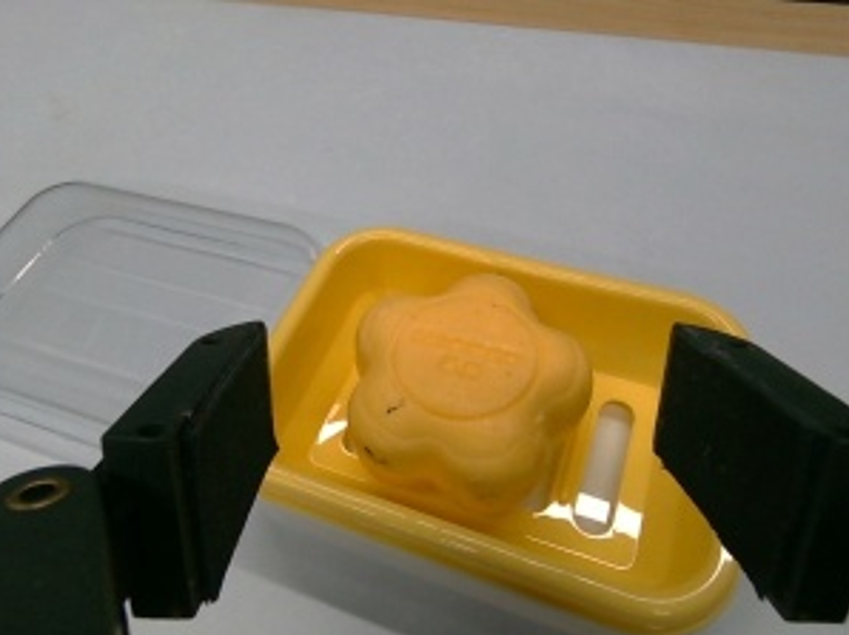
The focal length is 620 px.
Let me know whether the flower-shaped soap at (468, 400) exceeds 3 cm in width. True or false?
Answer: true
